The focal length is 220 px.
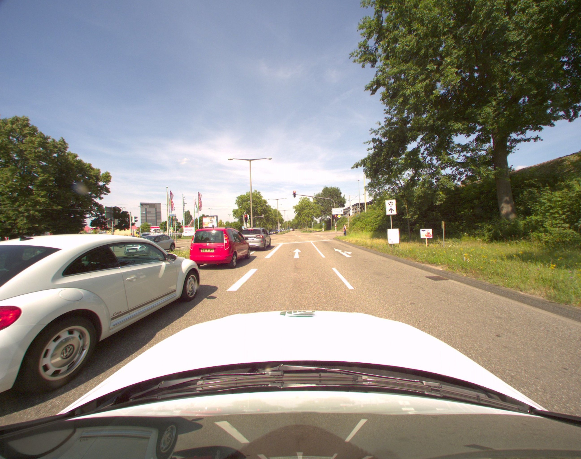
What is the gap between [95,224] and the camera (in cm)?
5096

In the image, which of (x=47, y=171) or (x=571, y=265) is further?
(x=47, y=171)

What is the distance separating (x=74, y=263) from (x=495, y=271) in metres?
8.28

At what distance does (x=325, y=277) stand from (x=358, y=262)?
309 centimetres

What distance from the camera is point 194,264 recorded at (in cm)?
483

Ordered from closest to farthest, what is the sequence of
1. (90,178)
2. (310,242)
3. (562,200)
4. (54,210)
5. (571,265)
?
1. (571,265)
2. (562,200)
3. (310,242)
4. (54,210)
5. (90,178)

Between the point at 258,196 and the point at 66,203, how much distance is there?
4106 centimetres

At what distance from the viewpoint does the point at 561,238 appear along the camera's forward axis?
8.95m

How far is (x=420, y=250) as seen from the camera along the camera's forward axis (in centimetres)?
1083

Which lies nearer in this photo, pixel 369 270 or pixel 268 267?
pixel 369 270

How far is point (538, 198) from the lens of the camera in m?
9.91

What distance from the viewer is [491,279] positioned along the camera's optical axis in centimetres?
525

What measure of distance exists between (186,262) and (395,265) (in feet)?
24.3

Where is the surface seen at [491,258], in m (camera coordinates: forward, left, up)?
(6.71, -6.09, -0.92)

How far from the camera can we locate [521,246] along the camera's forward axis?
968 centimetres

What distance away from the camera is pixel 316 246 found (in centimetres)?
1770

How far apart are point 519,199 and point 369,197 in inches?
372

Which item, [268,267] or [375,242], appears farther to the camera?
[375,242]

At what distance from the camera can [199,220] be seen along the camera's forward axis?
6802cm

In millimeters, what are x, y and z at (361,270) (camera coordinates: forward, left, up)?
(7582, -2328, -1456)

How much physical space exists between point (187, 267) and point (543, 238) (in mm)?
14220

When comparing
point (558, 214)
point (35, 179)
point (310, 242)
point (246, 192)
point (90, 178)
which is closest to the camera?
point (558, 214)

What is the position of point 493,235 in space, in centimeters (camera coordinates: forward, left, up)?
(1257, -1151, -40)
